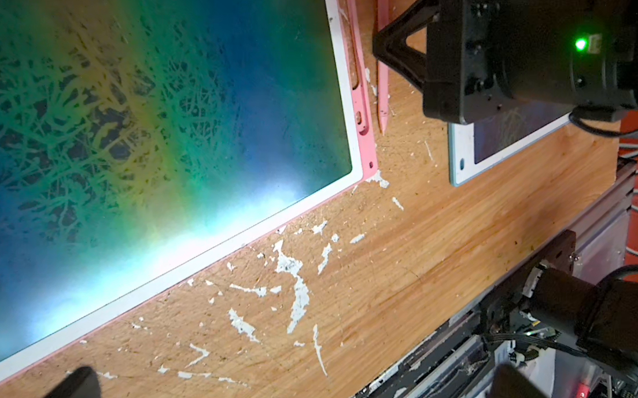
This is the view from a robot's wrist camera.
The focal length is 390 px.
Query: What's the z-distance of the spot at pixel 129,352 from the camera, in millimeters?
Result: Around 223 mm
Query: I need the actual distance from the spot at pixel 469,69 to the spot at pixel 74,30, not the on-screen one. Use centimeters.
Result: Around 19.2 cm
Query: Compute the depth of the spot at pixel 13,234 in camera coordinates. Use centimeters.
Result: Around 17.1 cm
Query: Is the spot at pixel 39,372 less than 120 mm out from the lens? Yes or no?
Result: No
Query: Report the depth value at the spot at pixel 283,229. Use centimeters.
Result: Around 26.7 cm
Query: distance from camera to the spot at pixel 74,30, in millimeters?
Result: Around 164 mm
